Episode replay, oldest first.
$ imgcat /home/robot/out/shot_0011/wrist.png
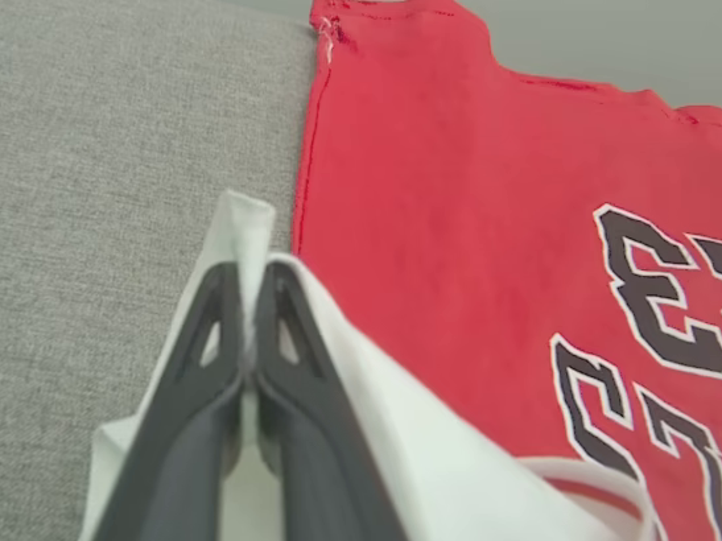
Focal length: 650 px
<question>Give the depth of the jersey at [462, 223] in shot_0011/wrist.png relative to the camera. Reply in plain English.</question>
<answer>It's roughly 10.2 inches from the lens.</answer>
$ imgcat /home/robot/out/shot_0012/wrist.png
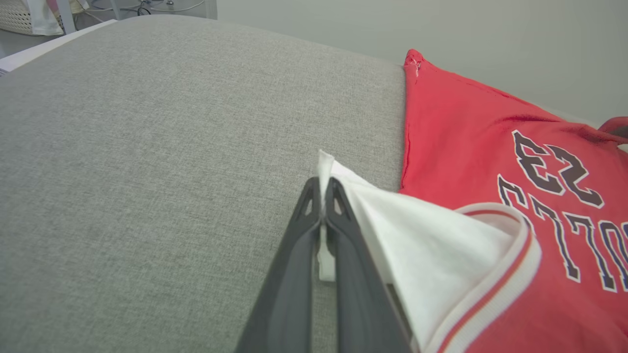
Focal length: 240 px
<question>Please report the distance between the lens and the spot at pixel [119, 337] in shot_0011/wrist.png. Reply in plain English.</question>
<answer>6.6 inches from the camera.</answer>
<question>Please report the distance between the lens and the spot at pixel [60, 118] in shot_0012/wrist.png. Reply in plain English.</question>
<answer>Around 6.7 inches.</answer>
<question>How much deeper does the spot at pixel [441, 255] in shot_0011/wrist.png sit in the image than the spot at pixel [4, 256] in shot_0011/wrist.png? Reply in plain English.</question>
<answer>By about 2.7 inches.</answer>
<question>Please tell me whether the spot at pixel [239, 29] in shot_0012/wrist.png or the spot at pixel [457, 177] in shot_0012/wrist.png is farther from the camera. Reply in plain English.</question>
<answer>The farther one is the spot at pixel [239, 29] in shot_0012/wrist.png.</answer>
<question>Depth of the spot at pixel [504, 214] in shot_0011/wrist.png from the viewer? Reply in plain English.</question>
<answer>It's 10.8 inches away.</answer>
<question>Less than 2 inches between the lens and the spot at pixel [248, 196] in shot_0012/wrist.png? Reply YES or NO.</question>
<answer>NO.</answer>
